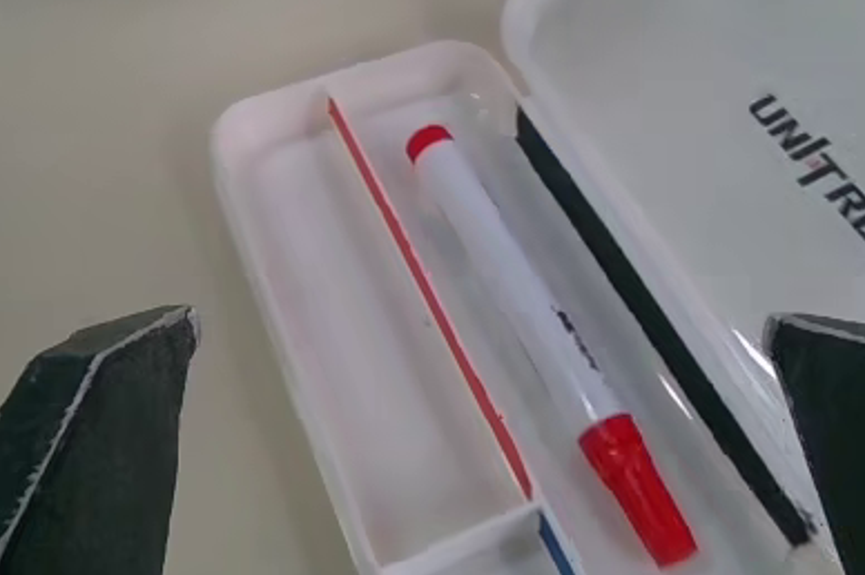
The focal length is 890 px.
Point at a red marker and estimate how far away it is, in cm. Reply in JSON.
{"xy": [589, 406], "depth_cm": 20.0}
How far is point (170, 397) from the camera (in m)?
0.093
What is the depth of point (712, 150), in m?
0.210
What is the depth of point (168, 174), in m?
0.252
